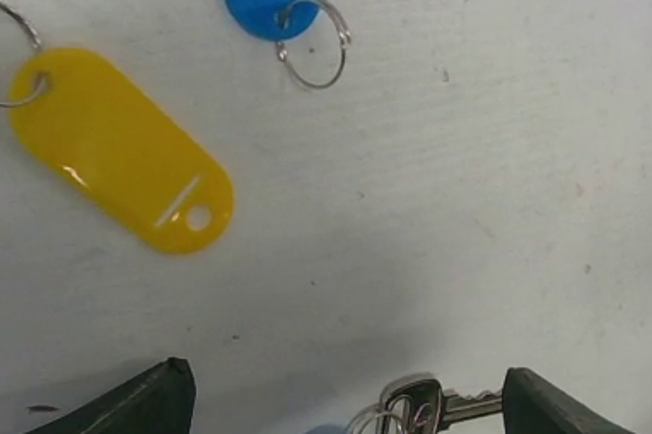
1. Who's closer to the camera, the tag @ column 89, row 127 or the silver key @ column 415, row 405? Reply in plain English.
In the comparison between the tag @ column 89, row 127 and the silver key @ column 415, row 405, the closer to the camera is the tag.
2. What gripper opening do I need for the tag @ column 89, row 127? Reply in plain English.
The physical width of the tag @ column 89, row 127 comes out to 2.2 cm.
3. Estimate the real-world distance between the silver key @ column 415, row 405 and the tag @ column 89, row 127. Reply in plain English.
In the real scene, the silver key @ column 415, row 405 and the tag @ column 89, row 127 are separated by 11.3 cm, point to point.
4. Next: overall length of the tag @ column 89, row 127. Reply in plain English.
Tip to tip, the tag @ column 89, row 127 measures about 4.8 cm.
